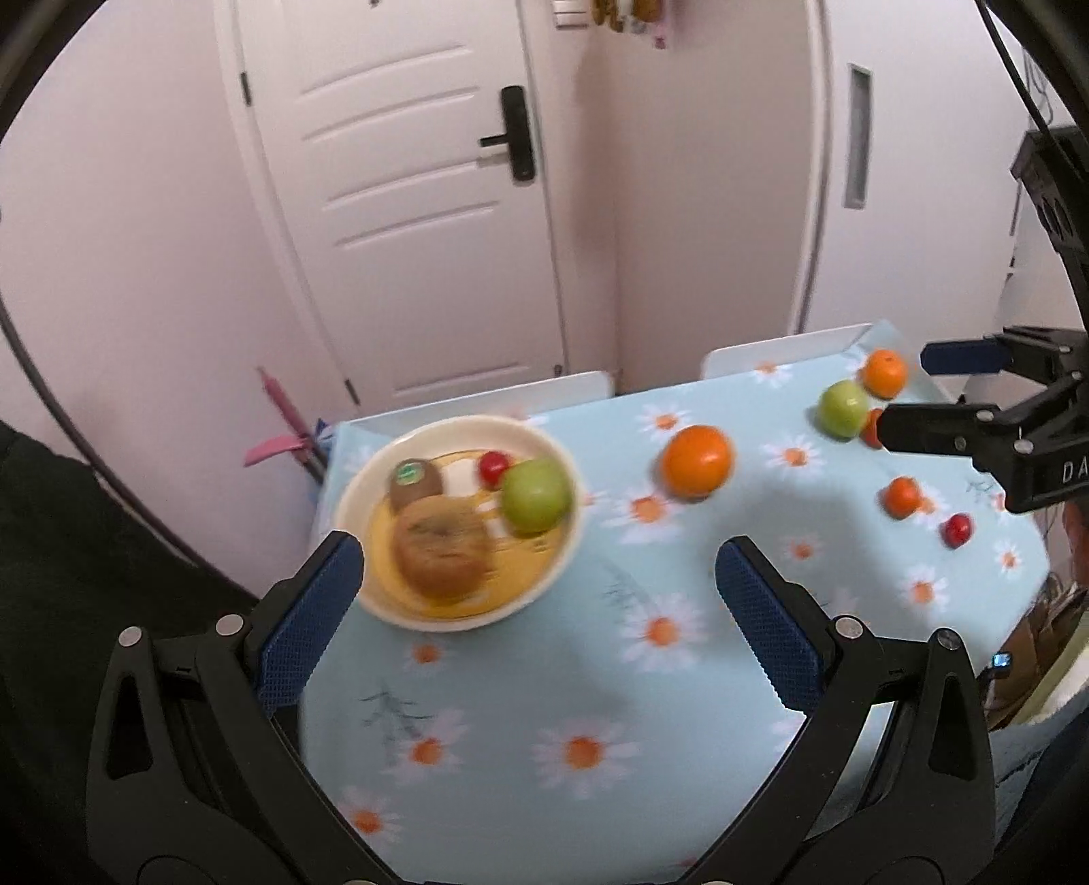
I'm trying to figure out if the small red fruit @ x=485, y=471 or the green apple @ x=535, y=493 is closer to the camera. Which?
the green apple
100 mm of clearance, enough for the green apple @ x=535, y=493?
yes
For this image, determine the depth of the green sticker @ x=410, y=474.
317 mm
